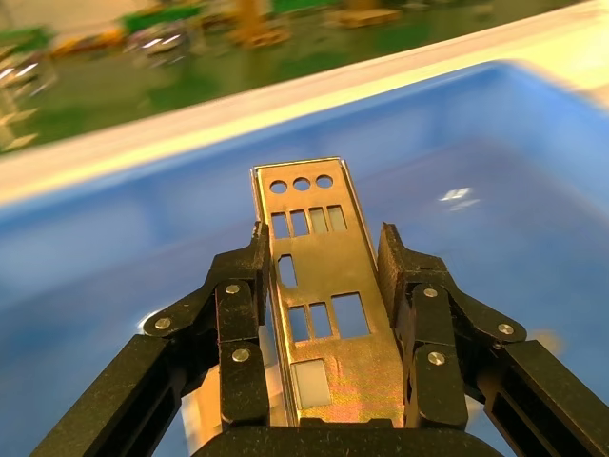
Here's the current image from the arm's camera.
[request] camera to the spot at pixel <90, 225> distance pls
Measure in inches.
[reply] 12.0 in.
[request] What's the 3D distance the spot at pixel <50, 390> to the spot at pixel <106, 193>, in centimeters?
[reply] 13.6 cm.
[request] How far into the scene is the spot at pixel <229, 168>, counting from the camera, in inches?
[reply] 12.8 in.
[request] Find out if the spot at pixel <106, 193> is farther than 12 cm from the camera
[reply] Yes.
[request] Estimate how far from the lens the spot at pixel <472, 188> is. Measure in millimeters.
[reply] 383 mm.
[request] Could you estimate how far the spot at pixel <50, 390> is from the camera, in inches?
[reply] 10.4 in.
